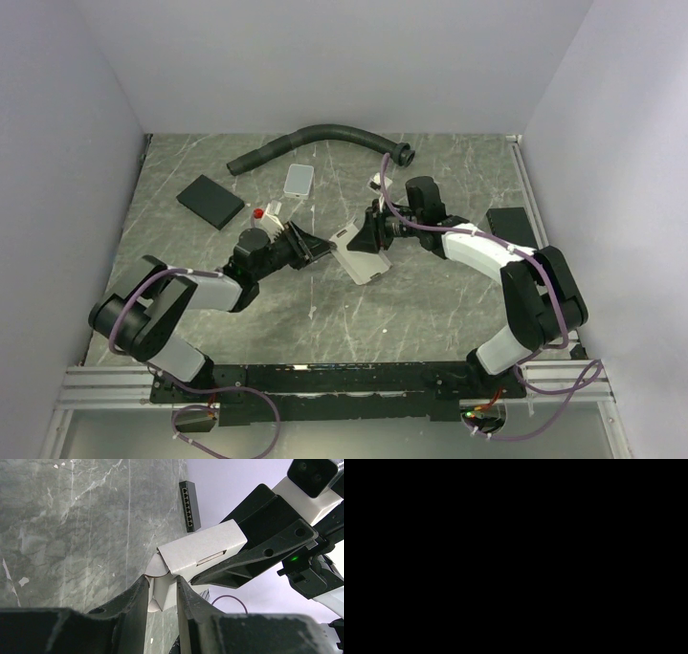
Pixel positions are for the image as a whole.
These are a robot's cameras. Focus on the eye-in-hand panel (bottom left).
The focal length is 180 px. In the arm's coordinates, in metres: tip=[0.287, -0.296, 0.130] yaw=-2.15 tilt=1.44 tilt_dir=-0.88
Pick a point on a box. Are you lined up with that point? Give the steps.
Box: pixel (203, 546)
Spot straight below the gripper: (164, 578)
Error right in the picture ~ 0.002 m
Error up in the picture ~ 0.025 m
Picture right, in the arm's axes = (cos(yaw), sin(yaw)) = (cos(-2.15), sin(-2.15)) = (-0.547, -0.837)
Picture up, in the arm's axes = (-sin(yaw), cos(yaw)) = (0.837, -0.547)
Move = error right * picture right + error up * picture up = 0.002 * (-0.547, -0.837) + 0.025 * (0.837, -0.547) = (0.020, -0.015) m
Goal = tip + move = (0.287, -0.296) + (0.020, -0.015) = (0.307, -0.311) m
Length of the move = sqrt(0.020**2 + (-0.015)**2) = 0.025 m
Lined up (within 0.02 m)? 0.025 >= 0.02, so no
